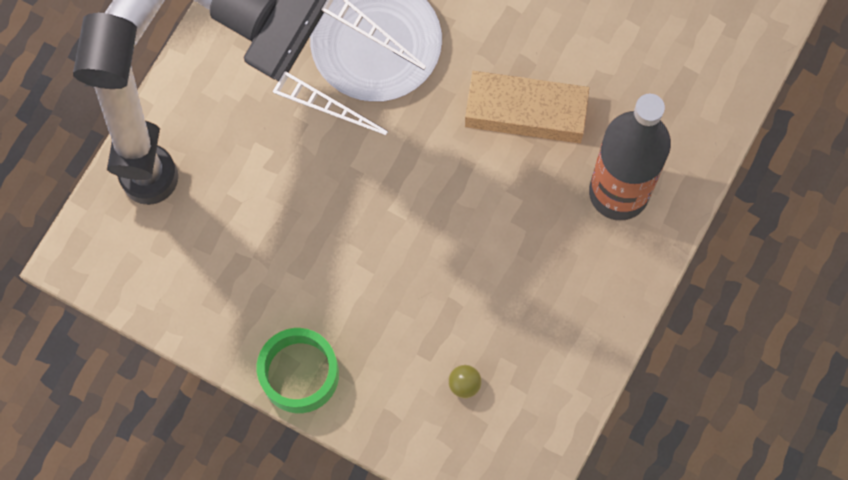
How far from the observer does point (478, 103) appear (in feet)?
6.50

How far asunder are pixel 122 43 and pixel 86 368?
119.1 centimetres

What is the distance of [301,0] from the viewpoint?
1629mm

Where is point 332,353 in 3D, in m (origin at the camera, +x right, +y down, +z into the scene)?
(-0.107, 0.133, 1.891)

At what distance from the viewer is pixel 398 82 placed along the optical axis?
2.02m

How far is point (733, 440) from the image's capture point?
2622 millimetres

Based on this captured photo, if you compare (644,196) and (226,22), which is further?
(644,196)

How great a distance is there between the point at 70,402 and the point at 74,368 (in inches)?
2.24

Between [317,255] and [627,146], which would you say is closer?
[627,146]

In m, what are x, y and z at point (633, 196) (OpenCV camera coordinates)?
(0.245, -0.051, 1.883)

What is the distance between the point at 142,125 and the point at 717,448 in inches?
48.68

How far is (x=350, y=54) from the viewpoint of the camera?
203.8cm

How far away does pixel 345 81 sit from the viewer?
2.02 m

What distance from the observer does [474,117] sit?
197.7cm

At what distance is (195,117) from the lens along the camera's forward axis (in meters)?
2.02

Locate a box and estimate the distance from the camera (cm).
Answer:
(526, 107), 198.0 cm

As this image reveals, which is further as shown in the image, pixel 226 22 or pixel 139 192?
pixel 139 192

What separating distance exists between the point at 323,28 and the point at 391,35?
8.7 centimetres
